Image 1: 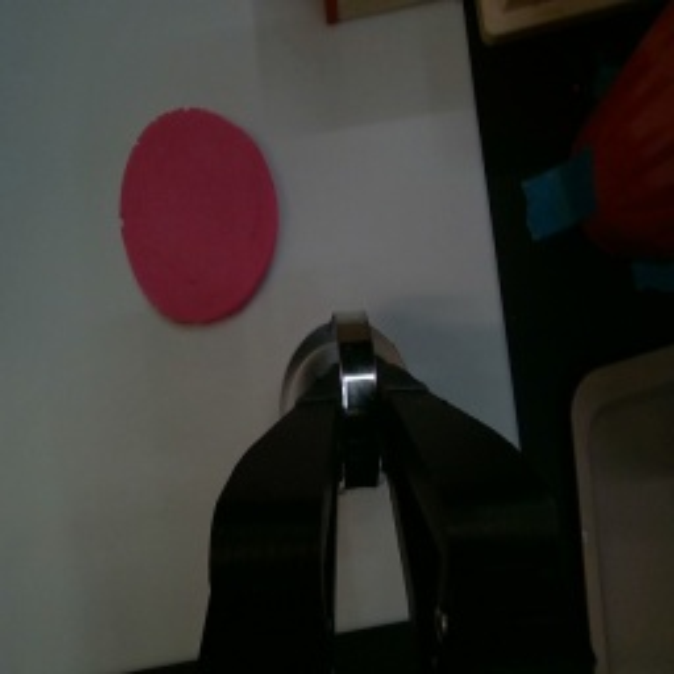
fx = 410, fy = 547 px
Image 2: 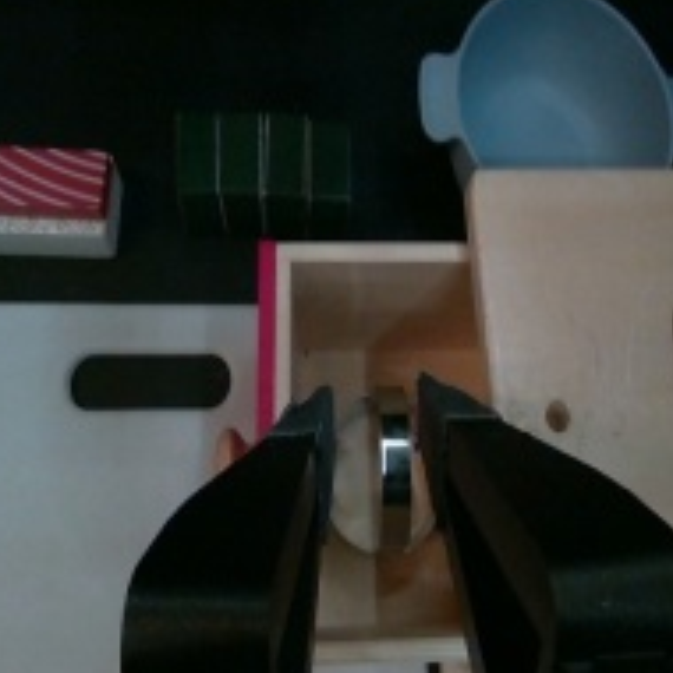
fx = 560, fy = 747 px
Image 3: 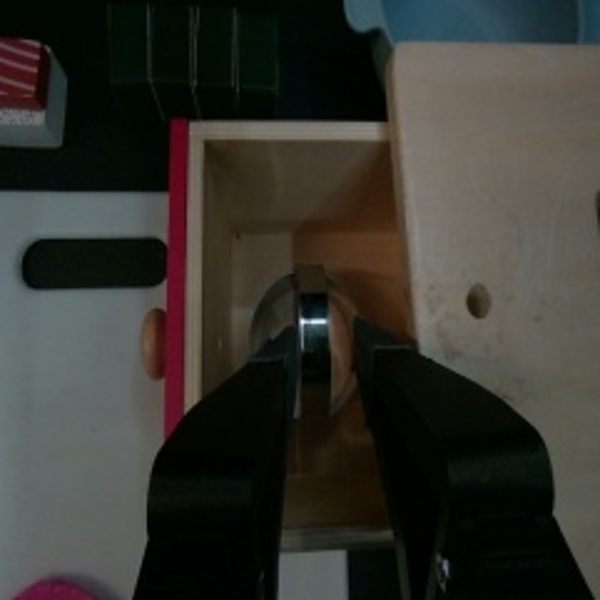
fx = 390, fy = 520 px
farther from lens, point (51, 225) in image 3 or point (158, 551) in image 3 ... point (51, 225) in image 3
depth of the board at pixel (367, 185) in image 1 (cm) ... 21.3
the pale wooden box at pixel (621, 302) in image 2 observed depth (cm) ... 19.5
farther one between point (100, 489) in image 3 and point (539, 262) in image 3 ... point (100, 489) in image 3
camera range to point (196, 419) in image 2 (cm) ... 29.0
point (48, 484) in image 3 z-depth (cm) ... 20.6
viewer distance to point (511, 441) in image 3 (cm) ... 7.2
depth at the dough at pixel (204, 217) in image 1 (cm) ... 20.6
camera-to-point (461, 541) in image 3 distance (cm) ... 6.9
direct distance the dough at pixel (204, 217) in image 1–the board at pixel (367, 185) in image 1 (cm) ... 8.4
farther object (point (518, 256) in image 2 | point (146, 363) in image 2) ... point (146, 363) in image 2
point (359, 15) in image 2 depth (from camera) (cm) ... 36.8
